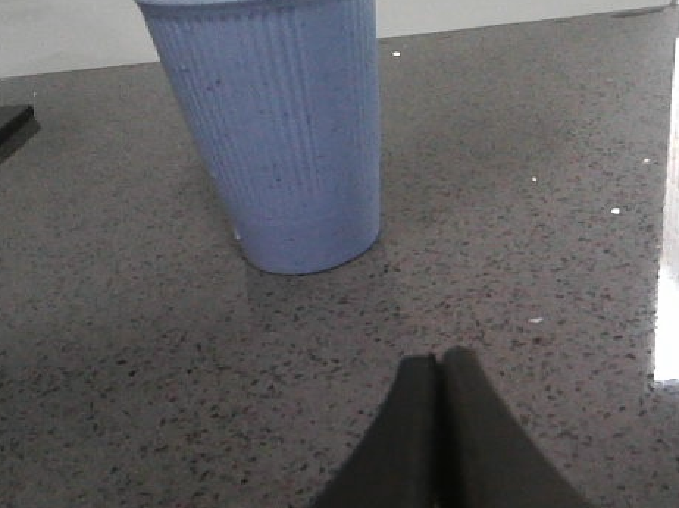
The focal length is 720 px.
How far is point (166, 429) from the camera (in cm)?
20.8
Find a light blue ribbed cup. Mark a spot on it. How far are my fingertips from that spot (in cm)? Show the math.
Where the fingertips would meet: pixel (446, 405), depth ≈ 11.7 cm
Light blue ribbed cup: pixel (265, 38), depth ≈ 21.9 cm
Forward = object depth - fingertip depth = 21.9 - 11.7 = 10.2 cm
Right of the fingertips ≈ -5.4 cm
Down from the fingertips ≈ -8.4 cm
Distance = sqrt(forward^2 + right^2 + down^2) = sqrt(10.2^2 + (-5.4)^2 + (-8.4)^2) = 14.3 cm
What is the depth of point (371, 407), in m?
0.208
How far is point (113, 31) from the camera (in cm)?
55.0
